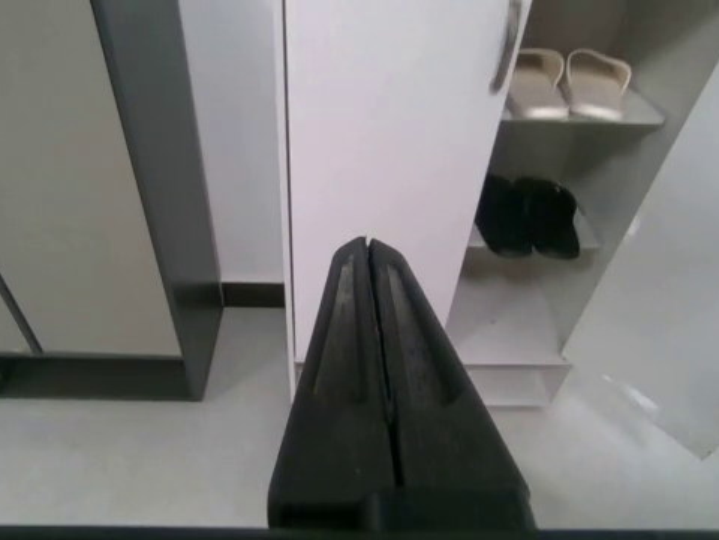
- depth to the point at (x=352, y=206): 71.8 cm.
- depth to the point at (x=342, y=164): 67.2 cm.
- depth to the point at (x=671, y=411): 84.1 cm.
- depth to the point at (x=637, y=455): 103.9 cm.
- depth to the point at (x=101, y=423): 98.2 cm.
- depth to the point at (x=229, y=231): 111.6 cm.
